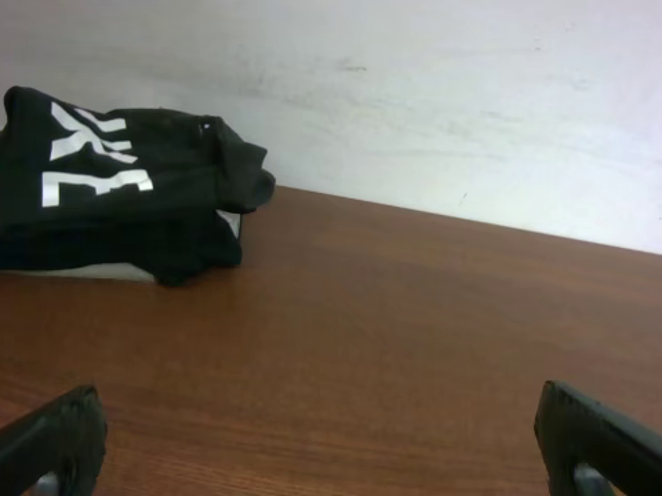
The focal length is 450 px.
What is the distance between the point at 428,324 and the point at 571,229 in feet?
1.124

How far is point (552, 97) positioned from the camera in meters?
0.545

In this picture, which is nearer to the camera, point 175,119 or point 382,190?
point 175,119

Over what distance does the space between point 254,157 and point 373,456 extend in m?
0.303

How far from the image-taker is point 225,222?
43.0cm

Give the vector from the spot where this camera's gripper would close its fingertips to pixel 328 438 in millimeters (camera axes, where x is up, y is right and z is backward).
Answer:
(-88, 1, -190)

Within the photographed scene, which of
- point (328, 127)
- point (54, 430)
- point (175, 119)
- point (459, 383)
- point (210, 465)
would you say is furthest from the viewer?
point (328, 127)

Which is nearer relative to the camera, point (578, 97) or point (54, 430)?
point (54, 430)

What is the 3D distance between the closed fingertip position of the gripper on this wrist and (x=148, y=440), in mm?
214

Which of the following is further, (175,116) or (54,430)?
(175,116)

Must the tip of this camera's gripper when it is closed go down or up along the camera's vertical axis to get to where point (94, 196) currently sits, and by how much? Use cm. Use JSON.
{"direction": "up", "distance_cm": 7.5}

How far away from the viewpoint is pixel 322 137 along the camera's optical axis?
0.593m

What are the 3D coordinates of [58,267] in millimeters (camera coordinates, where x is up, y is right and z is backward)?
(-17, -228, -369)

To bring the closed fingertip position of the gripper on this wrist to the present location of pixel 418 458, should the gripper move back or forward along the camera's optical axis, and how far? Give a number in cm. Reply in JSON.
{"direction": "forward", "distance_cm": 19.0}

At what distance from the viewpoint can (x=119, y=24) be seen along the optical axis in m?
0.546

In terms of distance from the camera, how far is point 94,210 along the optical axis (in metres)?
0.347

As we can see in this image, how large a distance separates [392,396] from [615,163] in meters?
0.461

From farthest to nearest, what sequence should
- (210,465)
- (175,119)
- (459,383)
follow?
(175,119)
(459,383)
(210,465)

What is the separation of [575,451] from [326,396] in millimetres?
248

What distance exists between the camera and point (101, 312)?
1.149ft

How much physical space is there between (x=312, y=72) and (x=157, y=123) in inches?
7.78

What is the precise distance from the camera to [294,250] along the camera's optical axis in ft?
1.589

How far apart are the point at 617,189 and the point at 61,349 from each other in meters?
0.651

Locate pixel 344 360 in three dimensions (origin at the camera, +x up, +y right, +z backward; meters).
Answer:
(-0.088, 0.010, -0.350)

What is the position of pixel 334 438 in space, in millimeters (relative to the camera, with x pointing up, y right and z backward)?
(-122, 2, -286)

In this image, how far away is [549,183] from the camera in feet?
1.961

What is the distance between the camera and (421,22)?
51.8 centimetres
